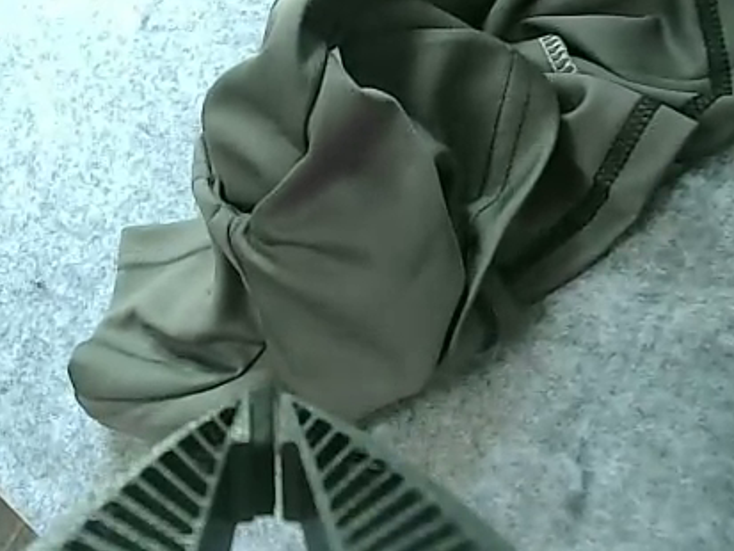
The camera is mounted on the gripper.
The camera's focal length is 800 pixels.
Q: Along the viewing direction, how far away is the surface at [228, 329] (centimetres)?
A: approximately 28.2 cm
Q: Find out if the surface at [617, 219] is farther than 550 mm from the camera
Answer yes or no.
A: no
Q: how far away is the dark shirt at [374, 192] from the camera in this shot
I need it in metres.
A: approximately 0.220 m
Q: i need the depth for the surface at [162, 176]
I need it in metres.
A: approximately 0.338 m
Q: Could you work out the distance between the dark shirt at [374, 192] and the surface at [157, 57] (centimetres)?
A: approximately 18.4 cm
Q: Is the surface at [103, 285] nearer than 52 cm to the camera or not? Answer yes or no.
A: yes
